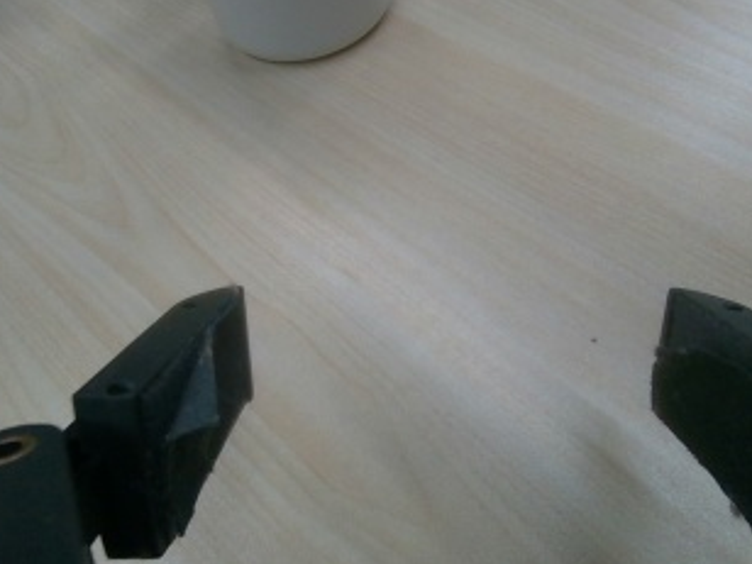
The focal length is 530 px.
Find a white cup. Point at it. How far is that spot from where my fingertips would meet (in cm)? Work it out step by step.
Where the fingertips would meet: pixel (444, 309), depth ≈ 11.2 cm
White cup: pixel (289, 23), depth ≈ 18.9 cm
Forward = object depth - fingertip depth = 18.9 - 11.2 = 7.7 cm
Right of the fingertips ≈ -4.9 cm
Down from the fingertips ≈ -9.8 cm
Total distance = √(forward² + right² + down²) = √(7.7² + (-4.9)² + (-9.8)²) = 13.4 cm
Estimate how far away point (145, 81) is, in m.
0.207
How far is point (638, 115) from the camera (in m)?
0.167
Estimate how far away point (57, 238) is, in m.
0.173
